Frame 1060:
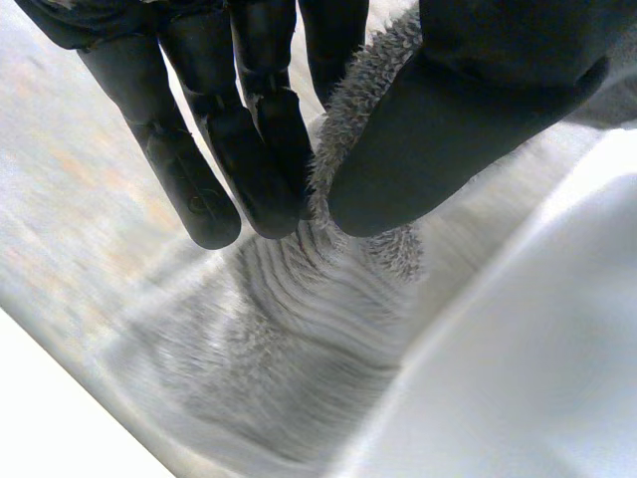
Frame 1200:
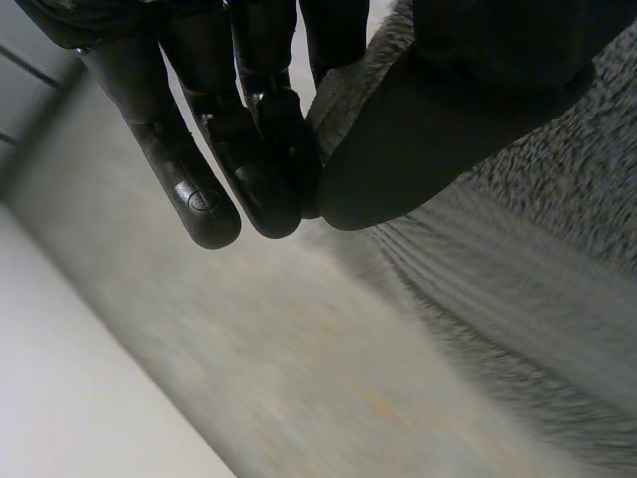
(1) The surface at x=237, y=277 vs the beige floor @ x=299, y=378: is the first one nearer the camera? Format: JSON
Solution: {"result": false}
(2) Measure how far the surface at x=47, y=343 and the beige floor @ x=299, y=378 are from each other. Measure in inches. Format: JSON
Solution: {"result_in": 16.8}
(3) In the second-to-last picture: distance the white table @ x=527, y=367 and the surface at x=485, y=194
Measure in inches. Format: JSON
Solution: {"result_in": 10.7}
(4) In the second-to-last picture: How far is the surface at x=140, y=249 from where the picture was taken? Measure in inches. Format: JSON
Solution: {"result_in": 24.6}
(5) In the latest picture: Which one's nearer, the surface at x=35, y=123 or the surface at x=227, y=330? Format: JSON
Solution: {"result": "surface at x=227, y=330"}
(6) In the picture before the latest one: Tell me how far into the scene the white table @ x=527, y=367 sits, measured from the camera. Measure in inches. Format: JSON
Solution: {"result_in": 22.9}
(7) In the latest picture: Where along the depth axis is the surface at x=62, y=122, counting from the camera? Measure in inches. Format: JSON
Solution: {"result_in": 44.4}
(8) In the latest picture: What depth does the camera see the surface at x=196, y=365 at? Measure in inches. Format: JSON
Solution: {"result_in": 27.3}
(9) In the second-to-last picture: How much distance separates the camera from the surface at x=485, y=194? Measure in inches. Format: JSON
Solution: {"result_in": 24.4}
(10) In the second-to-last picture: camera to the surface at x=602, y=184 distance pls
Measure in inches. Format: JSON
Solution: {"result_in": 24.2}
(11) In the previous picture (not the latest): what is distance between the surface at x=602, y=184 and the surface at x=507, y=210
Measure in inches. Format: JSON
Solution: {"result_in": 6.3}
